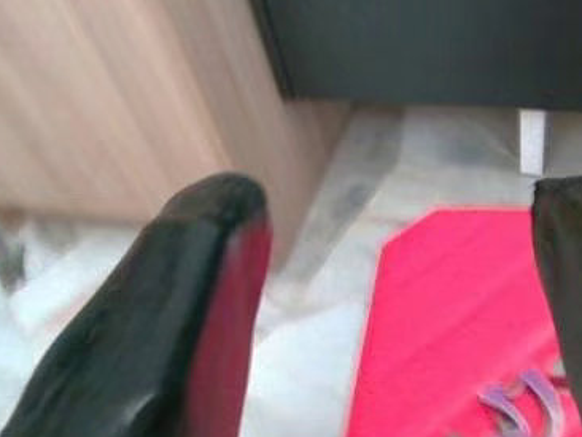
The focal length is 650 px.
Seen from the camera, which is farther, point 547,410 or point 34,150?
point 34,150

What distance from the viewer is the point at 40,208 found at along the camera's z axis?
114.2cm

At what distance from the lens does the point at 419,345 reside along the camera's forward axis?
387 millimetres

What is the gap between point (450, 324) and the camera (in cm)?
39.2

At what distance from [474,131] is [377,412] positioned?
0.864m

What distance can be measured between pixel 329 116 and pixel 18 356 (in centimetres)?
62.3

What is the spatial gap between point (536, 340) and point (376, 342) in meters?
0.096

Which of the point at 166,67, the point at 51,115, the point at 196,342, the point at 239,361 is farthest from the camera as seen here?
the point at 51,115

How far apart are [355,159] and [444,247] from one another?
74.2 centimetres

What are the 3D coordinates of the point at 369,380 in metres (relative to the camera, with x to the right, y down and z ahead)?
(0.047, 0.095, 0.379)

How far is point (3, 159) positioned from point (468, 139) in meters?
0.759

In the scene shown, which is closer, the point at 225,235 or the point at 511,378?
the point at 225,235

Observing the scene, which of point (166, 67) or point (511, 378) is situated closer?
point (511, 378)

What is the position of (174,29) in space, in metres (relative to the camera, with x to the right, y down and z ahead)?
(-0.127, -0.210, 0.731)

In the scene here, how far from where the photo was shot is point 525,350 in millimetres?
364

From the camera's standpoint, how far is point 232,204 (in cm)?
8.3

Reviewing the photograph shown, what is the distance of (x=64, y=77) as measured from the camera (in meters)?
0.849

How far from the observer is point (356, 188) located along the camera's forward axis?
1.114m

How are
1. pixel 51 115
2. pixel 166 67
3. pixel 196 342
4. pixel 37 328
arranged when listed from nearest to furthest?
pixel 196 342
pixel 166 67
pixel 51 115
pixel 37 328

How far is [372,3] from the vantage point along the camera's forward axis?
0.794m

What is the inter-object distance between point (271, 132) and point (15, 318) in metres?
0.525

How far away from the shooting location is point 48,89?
880 mm

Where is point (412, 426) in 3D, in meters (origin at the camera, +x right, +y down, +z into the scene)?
(0.067, 0.115, 0.352)
